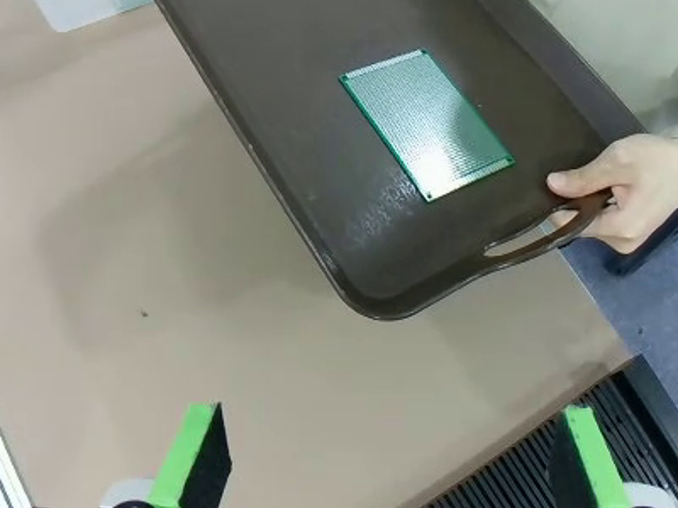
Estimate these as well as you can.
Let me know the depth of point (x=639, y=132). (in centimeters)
Its depth is about 43.2 centimeters.
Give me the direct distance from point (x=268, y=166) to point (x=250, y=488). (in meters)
They're about 0.299 meters apart.
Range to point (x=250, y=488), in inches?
It's roughly 20.6 inches from the lens.
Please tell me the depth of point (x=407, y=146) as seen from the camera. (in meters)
Roughly 0.434 meters from the viewpoint.
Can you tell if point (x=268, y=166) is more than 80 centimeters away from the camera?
Nope
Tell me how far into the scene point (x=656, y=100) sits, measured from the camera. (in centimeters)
Looks like 51.9 centimeters.
